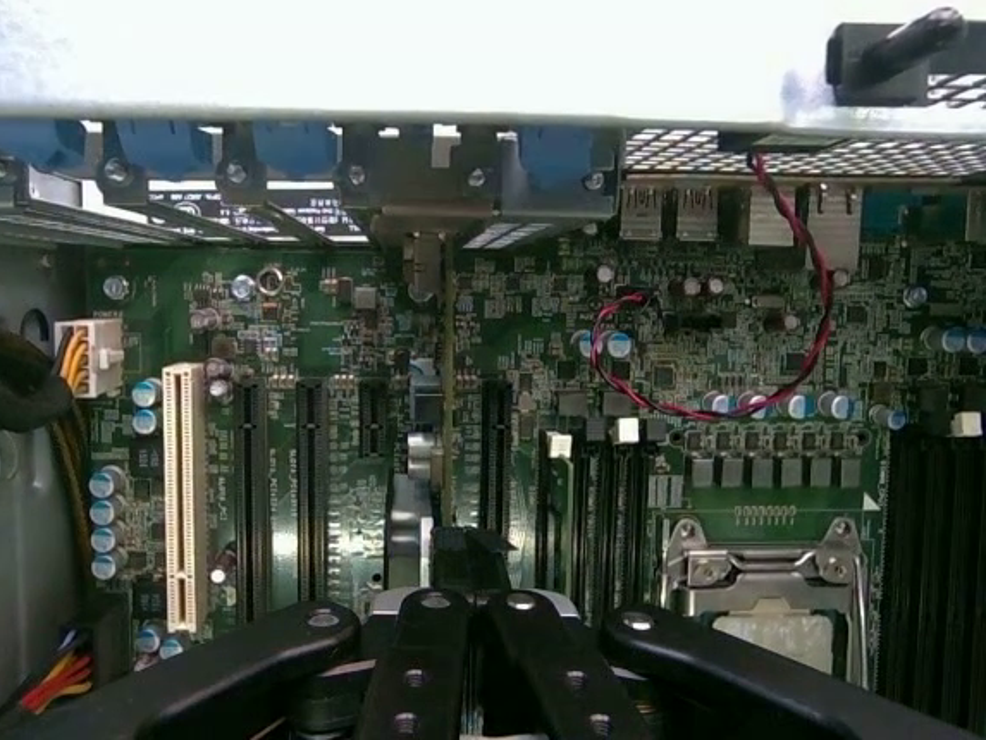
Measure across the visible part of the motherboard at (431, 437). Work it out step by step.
Physical size ~ 27.5 cm
Opposite edges: (92, 437), (895, 437)
Apparent size = 895 - 92 = 803 px
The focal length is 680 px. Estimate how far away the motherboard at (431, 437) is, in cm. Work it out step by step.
Depth = focal length * physical size / apparent size = 680 * 27.5 / 803 = 23.3 cm
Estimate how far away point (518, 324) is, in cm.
22.8
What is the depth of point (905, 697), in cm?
23.9
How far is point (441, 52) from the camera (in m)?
0.07
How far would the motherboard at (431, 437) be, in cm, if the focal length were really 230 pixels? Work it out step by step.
Depth = focal length * physical size / apparent size = 230 * 27.5 / 803 = 7.9 cm
